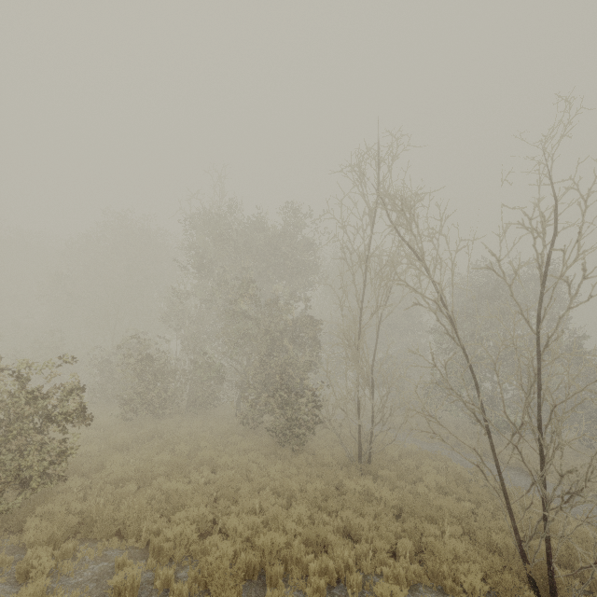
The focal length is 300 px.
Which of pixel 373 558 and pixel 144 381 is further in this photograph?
pixel 144 381

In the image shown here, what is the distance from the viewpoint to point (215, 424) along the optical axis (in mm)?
16438

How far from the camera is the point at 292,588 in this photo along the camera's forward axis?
18.1ft

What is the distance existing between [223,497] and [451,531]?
6.29 meters

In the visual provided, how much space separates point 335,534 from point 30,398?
25.8ft

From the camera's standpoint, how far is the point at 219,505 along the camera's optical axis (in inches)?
313

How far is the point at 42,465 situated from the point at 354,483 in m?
8.39

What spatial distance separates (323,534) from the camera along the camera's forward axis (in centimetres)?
693

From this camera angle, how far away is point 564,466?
14633 mm

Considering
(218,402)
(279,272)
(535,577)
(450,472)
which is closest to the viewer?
(535,577)

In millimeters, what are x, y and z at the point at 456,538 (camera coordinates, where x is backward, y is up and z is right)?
(-7738, -6227, 4099)

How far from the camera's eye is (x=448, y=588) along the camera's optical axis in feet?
18.9

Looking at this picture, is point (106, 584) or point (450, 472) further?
point (450, 472)

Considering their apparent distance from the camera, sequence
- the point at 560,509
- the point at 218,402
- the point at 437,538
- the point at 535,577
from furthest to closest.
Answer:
the point at 218,402 > the point at 437,538 > the point at 535,577 > the point at 560,509

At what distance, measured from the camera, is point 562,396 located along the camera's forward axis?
19875 mm

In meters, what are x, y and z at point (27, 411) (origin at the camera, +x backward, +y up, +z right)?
(-6.59, -2.50, -5.98)

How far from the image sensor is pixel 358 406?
11734 mm

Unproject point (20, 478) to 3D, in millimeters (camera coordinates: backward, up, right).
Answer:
(-6977, -4219, -6508)

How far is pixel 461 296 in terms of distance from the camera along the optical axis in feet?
76.4

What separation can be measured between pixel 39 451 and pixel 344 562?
7.70 metres

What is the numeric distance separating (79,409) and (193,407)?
38.9 feet

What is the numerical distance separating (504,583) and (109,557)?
7678 mm
